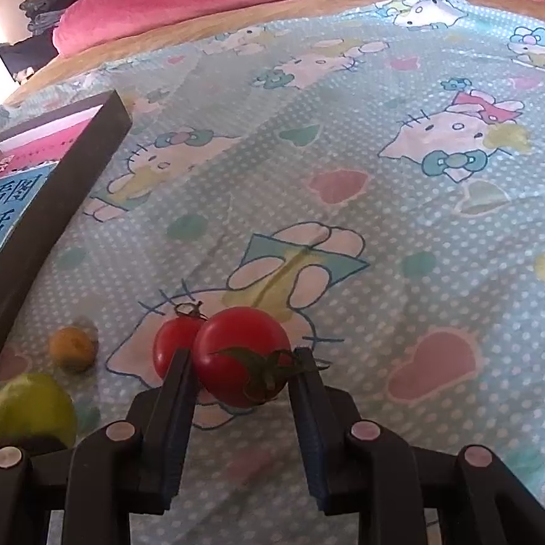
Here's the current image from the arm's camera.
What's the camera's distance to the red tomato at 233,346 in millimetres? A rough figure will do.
About 104 mm
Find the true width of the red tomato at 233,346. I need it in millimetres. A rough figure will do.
About 29 mm
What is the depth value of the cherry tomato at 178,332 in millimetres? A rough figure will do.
About 154 mm
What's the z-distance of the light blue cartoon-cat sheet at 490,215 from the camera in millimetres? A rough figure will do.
About 159 mm
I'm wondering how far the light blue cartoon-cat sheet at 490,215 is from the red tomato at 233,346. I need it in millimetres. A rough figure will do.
About 145 mm
